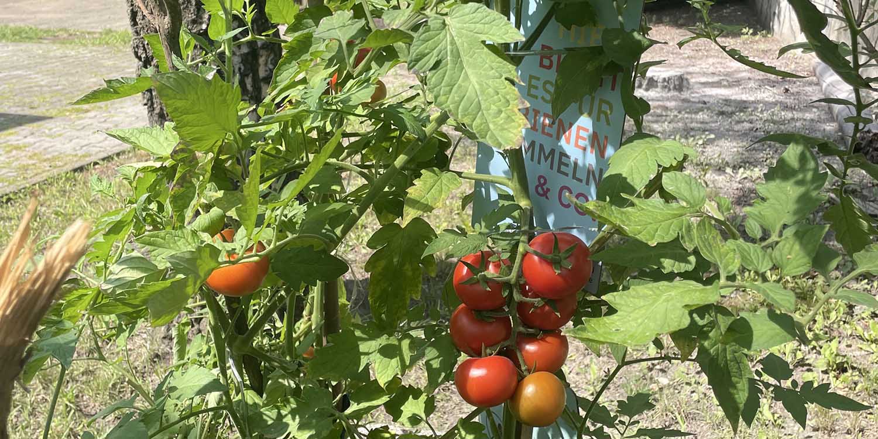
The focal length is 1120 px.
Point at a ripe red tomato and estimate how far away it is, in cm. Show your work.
Position in the image: (547, 271)
Edges: (523, 274), (590, 254)
Size in pixels = sqrt((590 - 523)^2 + (274 - 254)^2) = 70 px
Actual size ≈ 5.3 cm
Distance = focal length * actual size / size in pixels = 1120 * 5.3 / 70 = 84.8 cm
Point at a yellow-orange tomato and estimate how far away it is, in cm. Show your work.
Position in the image: (238, 271)
Edges: (226, 295), (256, 242)
Size in pixels = sqrt((256 - 226)^2 + (295 - 242)^2) = 61 px
Actual size ≈ 4.7 cm
Distance = focal length * actual size / size in pixels = 1120 * 4.7 / 61 = 86.3 cm
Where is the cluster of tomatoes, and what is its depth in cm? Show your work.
Position in the image: (534, 340)
Edges: (498, 404), (541, 233)
Size in pixels = sqrt((541 - 498)^2 + (404 - 233)^2) = 176 px
Actual size ≈ 13.6 cm
Distance = focal length * actual size / size in pixels = 1120 * 13.6 / 176 = 86.5 cm
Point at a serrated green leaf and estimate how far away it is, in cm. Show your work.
Position in the image: (645, 312)
Edges: (573, 336), (717, 289)
Size in pixels = sqrt((717 - 573)^2 + (336 - 289)^2) = 151 px
Actual size ≈ 10.3 cm
Distance = focal length * actual size / size in pixels = 1120 * 10.3 / 151 = 76.4 cm
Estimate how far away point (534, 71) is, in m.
0.98
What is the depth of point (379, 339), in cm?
95.0
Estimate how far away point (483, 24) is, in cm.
76.9
